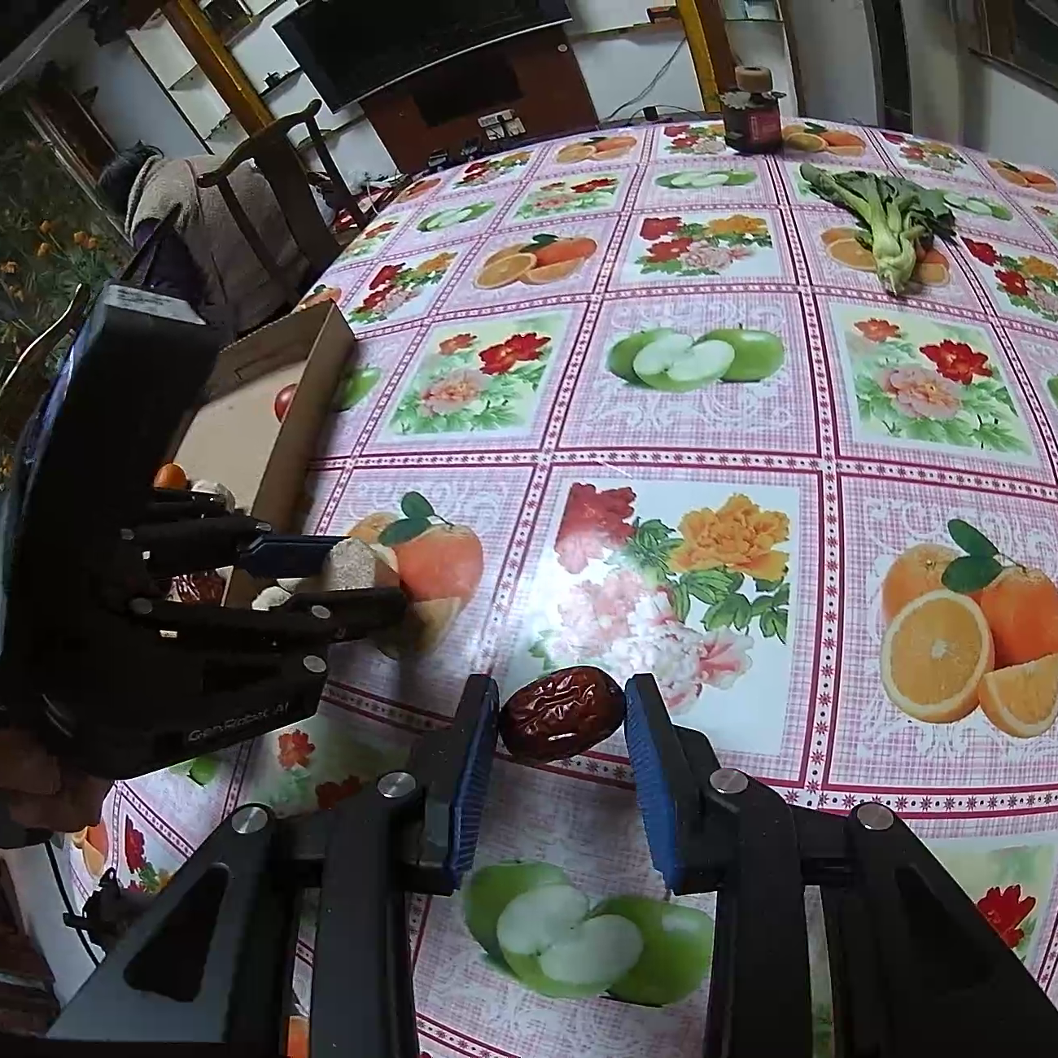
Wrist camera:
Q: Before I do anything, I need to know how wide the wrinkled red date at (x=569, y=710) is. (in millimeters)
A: 21
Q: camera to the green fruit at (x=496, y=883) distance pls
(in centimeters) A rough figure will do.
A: 15
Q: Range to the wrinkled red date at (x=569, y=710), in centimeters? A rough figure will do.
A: 11
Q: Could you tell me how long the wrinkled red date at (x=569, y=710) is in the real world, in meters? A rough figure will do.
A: 0.03
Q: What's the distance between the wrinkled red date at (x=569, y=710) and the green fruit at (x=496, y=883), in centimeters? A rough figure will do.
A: 9
